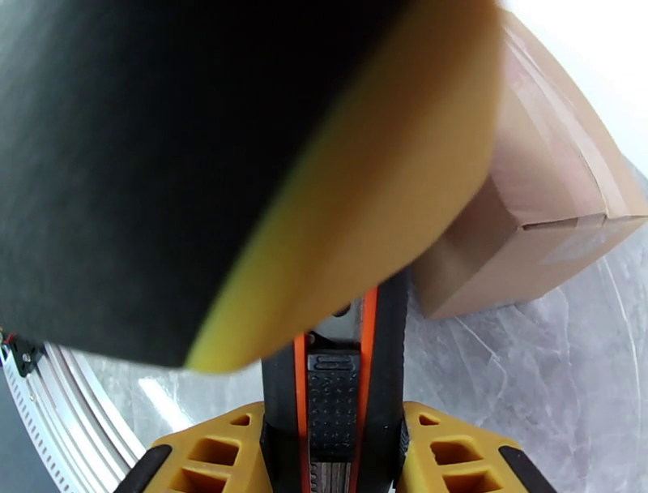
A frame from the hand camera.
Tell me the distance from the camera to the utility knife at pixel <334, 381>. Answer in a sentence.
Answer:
That's 6.9 centimetres.
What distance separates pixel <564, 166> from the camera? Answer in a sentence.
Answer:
I'd estimate 14.7 centimetres.
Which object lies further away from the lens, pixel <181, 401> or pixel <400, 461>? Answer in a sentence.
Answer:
Pixel <181, 401> is more distant.
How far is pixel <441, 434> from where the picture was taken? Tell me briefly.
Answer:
Roughly 6.9 centimetres.
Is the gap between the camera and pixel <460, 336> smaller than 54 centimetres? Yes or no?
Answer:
yes
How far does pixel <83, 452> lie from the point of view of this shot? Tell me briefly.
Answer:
Roughly 22.9 centimetres from the viewpoint.
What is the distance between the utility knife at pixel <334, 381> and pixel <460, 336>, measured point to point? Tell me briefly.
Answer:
Somewhere around 24.3 centimetres.
